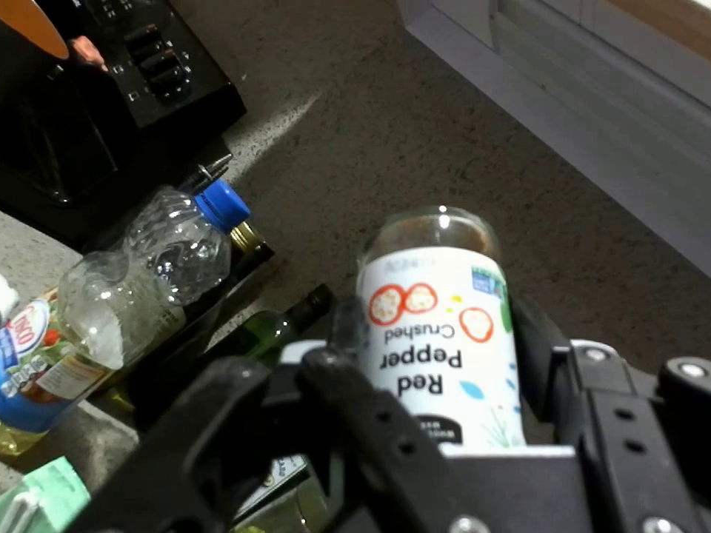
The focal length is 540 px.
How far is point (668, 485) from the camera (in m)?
0.08
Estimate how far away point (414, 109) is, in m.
0.77
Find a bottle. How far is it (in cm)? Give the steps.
Location: (86, 330)
Edge pixels: (66, 272), (139, 357)
Span in the image = √((139 − 66)² + (357 − 272)²) = 112 px
Actual span ≈ 9.4 cm
Distance = focal length × actual span ÷ span in the image = 540 × 9.4 ÷ 112 = 45.3 cm
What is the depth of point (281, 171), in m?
0.82
